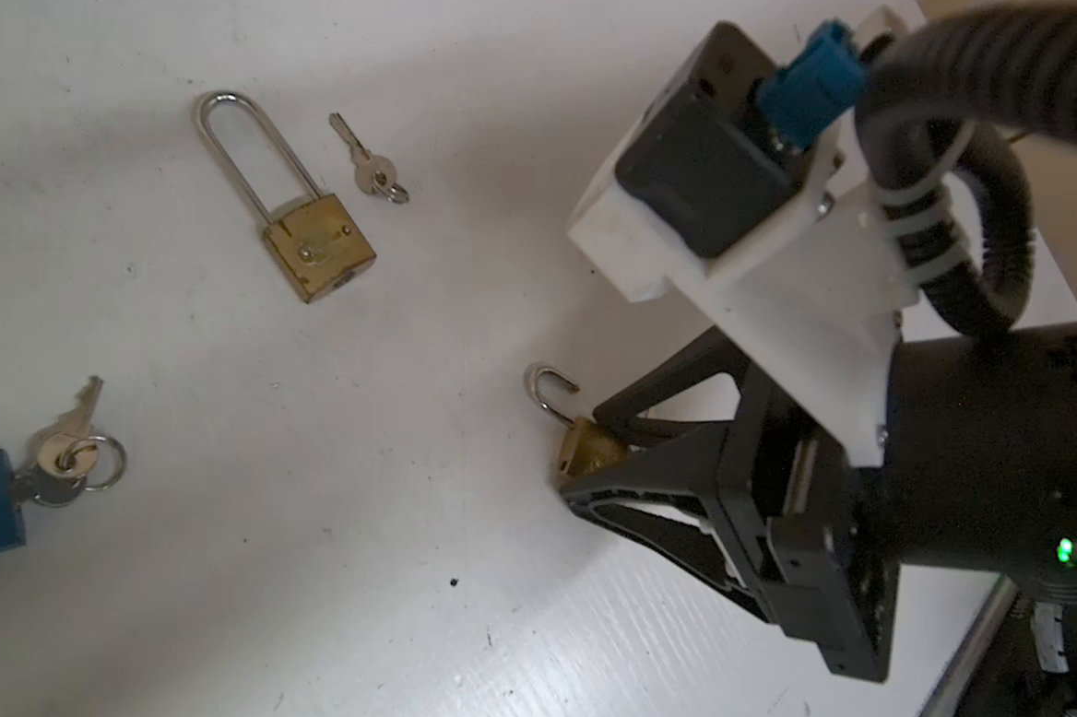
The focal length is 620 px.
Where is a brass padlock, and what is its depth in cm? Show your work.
Location: (315, 241)
Endpoints: (214, 92), (343, 283)
Apparent size = √((343 − 214)² + (283 − 92)²) = 230 px
Actual size ≈ 8.0 cm
Distance = focal length × actual size / apparent size = 620 × 8.0 / 230 = 21.6 cm
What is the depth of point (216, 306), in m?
0.201
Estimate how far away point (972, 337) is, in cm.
15.1
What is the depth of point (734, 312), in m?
0.140
